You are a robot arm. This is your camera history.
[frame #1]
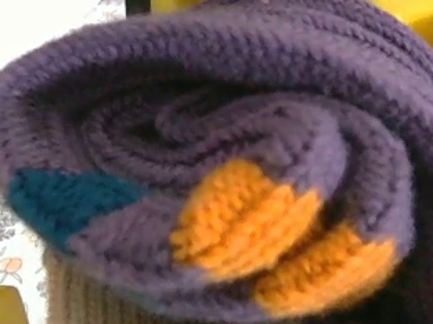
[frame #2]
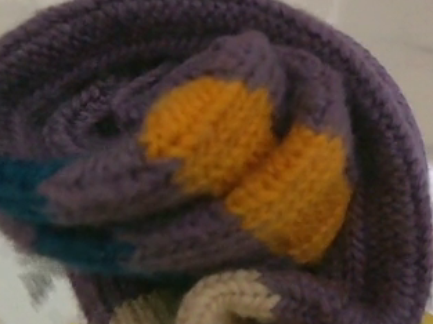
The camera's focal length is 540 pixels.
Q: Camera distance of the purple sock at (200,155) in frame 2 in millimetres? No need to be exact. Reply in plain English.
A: Looks like 56 mm.
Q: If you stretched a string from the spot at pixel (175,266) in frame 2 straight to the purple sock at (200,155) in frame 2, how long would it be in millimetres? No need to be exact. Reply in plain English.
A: ~13 mm
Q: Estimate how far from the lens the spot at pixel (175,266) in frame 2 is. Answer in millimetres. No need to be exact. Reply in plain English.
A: I'd estimate 60 mm.
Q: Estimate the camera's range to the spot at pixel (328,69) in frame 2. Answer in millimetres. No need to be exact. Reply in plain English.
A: Somewhere near 62 mm.
